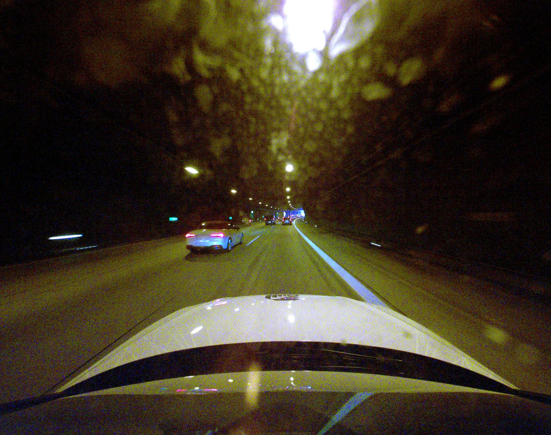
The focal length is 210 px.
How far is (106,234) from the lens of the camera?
41.1 ft

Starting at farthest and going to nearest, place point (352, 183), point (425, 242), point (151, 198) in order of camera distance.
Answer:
point (151, 198), point (352, 183), point (425, 242)

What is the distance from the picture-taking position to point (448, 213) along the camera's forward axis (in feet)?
21.6

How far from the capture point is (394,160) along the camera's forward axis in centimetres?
953

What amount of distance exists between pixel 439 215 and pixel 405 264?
2258 mm

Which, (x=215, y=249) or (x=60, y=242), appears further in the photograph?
(x=60, y=242)

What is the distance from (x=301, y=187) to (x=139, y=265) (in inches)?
851

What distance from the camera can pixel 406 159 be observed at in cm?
864

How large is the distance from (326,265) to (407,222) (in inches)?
188

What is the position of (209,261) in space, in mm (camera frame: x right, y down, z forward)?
(-2410, 1557, 7154)

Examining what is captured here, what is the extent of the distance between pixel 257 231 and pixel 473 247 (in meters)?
18.4

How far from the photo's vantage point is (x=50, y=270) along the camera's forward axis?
624cm

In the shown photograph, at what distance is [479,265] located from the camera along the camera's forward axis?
5461mm

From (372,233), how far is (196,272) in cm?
1043

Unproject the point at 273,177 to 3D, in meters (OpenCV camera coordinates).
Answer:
(-0.51, -3.51, 18.74)

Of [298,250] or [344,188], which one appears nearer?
[298,250]

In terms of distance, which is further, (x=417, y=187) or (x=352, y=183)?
(x=352, y=183)

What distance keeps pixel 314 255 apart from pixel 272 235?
9823 millimetres

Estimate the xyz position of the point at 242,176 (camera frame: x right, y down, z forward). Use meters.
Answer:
(-3.14, -3.36, 17.48)

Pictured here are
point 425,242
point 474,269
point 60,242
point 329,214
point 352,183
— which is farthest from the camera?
point 329,214

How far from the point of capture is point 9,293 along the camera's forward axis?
4284 millimetres

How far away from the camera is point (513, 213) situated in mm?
4721

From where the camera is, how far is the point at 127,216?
46.9ft
